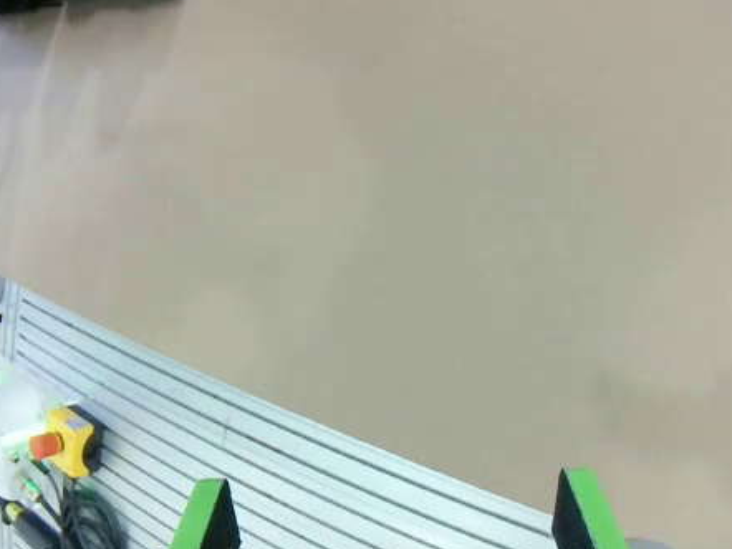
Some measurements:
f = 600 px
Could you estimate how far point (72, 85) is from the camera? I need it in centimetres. 62.5
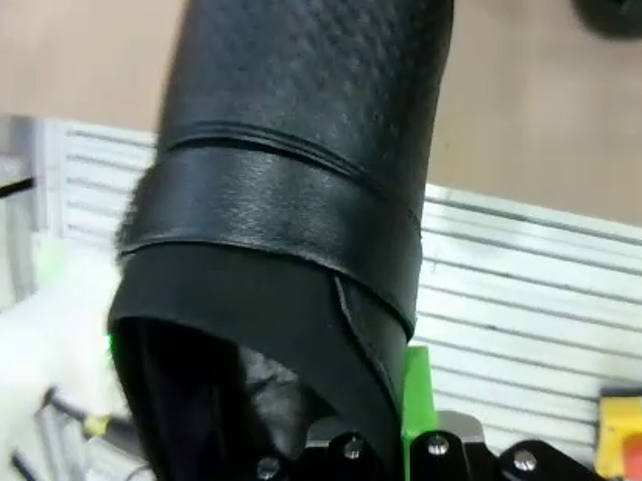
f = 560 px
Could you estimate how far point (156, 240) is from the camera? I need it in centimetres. 10.7
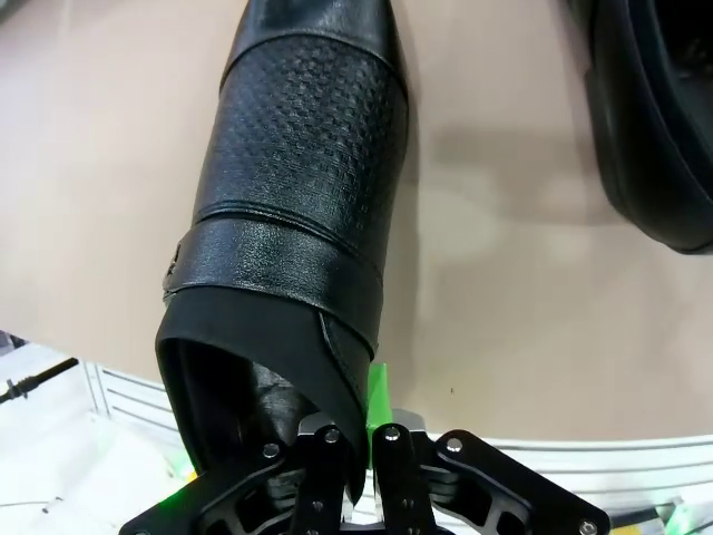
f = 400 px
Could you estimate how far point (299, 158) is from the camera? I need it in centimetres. 11.4
